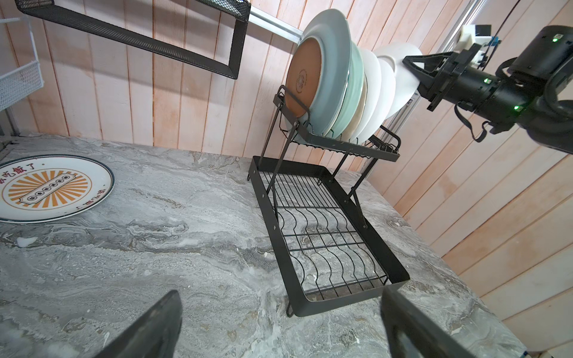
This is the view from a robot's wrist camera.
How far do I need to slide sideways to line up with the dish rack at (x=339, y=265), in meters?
0.147 meters right or so.
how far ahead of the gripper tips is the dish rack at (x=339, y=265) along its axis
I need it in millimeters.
That'd be 291 millimeters.
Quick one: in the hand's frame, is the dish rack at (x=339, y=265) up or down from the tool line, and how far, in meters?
Go 0.294 meters down.
